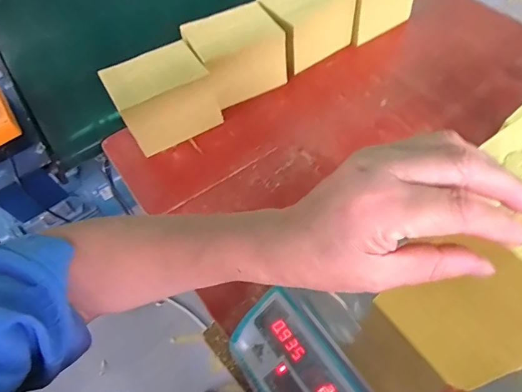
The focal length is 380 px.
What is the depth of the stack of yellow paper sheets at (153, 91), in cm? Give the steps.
Endpoints: (118, 112), (208, 71)
Actual span: about 18.2 cm
Span in the image = sqrt((208 - 118)^2 + (112 - 71)^2) = 99 px
Depth = focal length * actual span / span in the image = 380 * 18.2 / 99 = 69.9 cm
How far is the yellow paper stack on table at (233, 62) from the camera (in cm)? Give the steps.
Endpoints: (202, 63), (283, 30)
Actual span: about 17.0 cm
Span in the image = sqrt((283 - 202)^2 + (63 - 30)^2) = 87 px
Depth = focal length * actual span / span in the image = 380 * 17.0 / 87 = 74.3 cm
